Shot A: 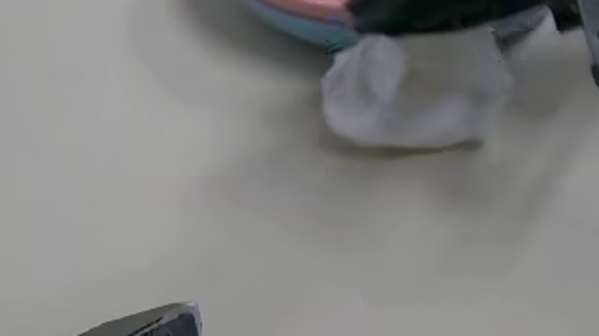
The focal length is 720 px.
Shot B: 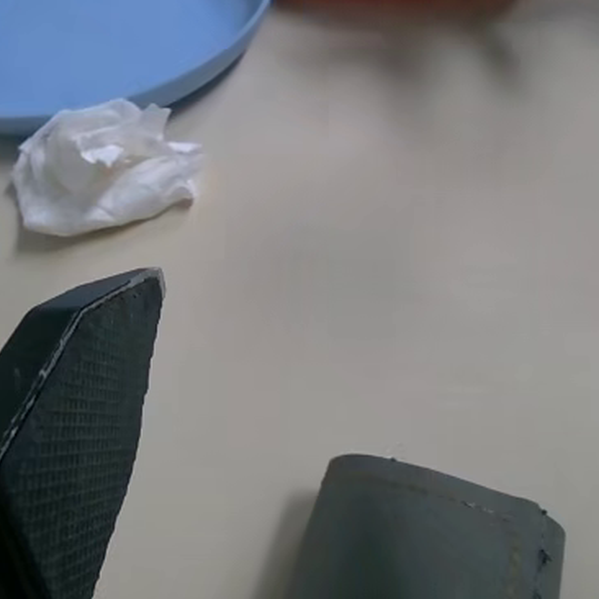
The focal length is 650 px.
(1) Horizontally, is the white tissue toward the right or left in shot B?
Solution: Left.
